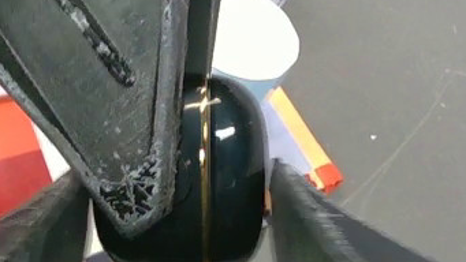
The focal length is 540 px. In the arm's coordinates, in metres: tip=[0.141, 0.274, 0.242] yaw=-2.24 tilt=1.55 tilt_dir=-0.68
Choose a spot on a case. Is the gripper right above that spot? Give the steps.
Case: pixel (223, 182)
Going straight down, the gripper lands at: (181, 176)
Gap right in the image ≈ 0.006 m
Gap up in the image ≈ -0.011 m
Image right, in the arm's axes = (cos(yaw), sin(yaw)) = (cos(-2.24), sin(-2.24)) = (-0.620, -0.784)
Image up, in the arm's axes = (-sin(yaw), cos(yaw)) = (0.784, -0.620)
Move = gap right · image right + gap up · image up = 0.006 · (-0.620, -0.784) + (-0.011) · (0.784, -0.620) = (-0.012, 0.002) m
Target = tip + move = (0.141, 0.274) + (-0.012, 0.002) = (0.129, 0.276) m
Length of the move = √((-0.012)² + 0.002²) = 0.012 m
Lined up (within 0.02 m)? 0.012 < 0.02, so yes
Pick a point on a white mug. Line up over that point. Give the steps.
White mug: pixel (252, 40)
Going straight down, the gripper lands at: (181, 176)
Gap right in the image ≈ 0.082 m
Gap up in the image ≈ 0.194 m
Image right, in the arm's axes = (cos(yaw), sin(yaw)) = (cos(-2.24), sin(-2.24)) = (-0.620, -0.784)
Image up, in the arm's axes = (-sin(yaw), cos(yaw)) = (0.784, -0.620)
Move = gap right · image right + gap up · image up = 0.082 · (-0.620, -0.784) + 0.194 · (0.784, -0.620) = (0.101, -0.185) m
Target = tip + move = (0.141, 0.274) + (0.101, -0.185) = (0.242, 0.089) m
Length of the move = √(0.101² + (-0.185)²) = 0.211 m
Lined up already (within 0.02 m)? 0.211 ≥ 0.02, so no
